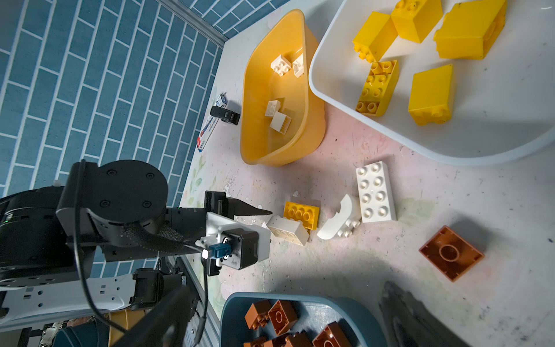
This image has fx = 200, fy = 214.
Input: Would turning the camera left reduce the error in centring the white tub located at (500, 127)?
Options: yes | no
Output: no
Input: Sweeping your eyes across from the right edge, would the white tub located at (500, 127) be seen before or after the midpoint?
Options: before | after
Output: before
